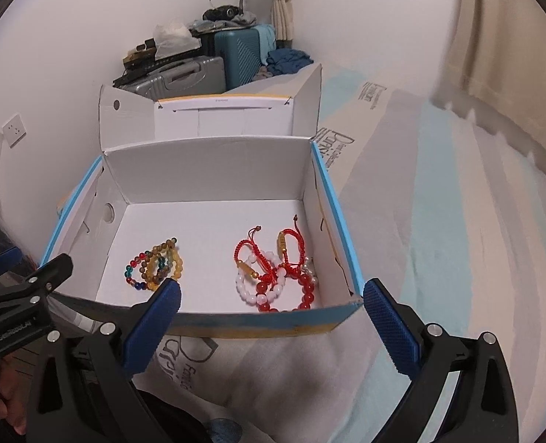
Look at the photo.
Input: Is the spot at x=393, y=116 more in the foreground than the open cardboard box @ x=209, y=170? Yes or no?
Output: no
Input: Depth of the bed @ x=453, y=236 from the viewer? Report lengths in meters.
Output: 0.348 m
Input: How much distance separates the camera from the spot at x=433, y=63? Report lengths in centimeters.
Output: 70.2 cm
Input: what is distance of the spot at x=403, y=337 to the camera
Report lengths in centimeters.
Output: 6.6 cm
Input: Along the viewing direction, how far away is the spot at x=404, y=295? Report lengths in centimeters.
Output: 27.9 cm
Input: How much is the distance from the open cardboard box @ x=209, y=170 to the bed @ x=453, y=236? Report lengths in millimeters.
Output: 471 mm
